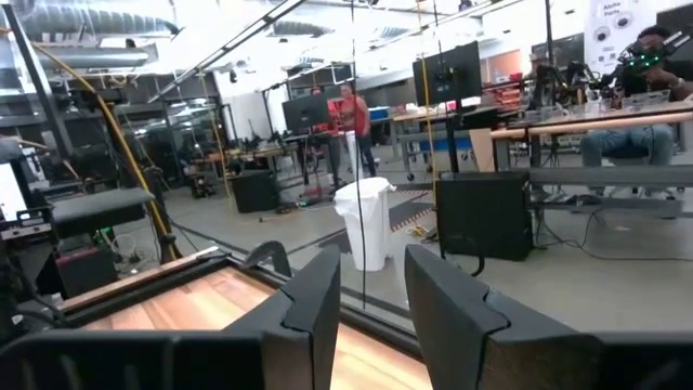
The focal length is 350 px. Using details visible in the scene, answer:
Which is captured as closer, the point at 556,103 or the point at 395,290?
the point at 395,290

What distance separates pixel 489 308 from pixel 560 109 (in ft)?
9.40

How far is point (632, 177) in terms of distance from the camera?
2082 millimetres

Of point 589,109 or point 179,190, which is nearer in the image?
point 589,109

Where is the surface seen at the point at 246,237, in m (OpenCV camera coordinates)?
(-1.080, 0.455, 3.868)

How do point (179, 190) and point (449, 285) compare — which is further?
point (179, 190)

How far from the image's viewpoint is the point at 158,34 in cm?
450.3

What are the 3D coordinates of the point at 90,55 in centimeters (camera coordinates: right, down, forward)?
(-338.9, -187.9, 462.8)

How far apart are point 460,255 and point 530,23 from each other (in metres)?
3.81

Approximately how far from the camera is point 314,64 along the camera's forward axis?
5482mm

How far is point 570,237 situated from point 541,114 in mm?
945

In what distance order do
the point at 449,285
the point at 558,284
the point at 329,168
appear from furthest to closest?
the point at 329,168 > the point at 558,284 > the point at 449,285

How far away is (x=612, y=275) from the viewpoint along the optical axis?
2.01 m

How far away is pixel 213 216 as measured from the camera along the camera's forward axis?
507.0cm

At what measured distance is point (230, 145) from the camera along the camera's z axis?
5331 millimetres

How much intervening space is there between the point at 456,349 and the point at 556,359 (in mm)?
29

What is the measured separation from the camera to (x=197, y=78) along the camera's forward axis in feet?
17.04

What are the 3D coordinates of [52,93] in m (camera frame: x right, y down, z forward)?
(-0.776, -0.273, 0.922)

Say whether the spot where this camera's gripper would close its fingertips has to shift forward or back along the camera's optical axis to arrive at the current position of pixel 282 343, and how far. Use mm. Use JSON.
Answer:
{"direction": "back", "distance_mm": 71}

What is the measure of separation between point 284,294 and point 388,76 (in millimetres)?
5424

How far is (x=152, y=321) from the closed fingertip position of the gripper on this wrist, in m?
0.61

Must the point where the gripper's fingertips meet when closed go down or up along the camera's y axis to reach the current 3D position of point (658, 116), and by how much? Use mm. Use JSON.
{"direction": "up", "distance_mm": 453}

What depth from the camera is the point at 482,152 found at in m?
3.08

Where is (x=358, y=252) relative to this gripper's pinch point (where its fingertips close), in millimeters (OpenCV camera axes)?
(100, 403, 2514)

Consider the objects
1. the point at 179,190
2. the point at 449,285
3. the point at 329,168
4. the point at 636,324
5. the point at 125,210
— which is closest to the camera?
the point at 449,285

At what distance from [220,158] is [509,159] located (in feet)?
13.20

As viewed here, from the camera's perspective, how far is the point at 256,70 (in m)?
5.35
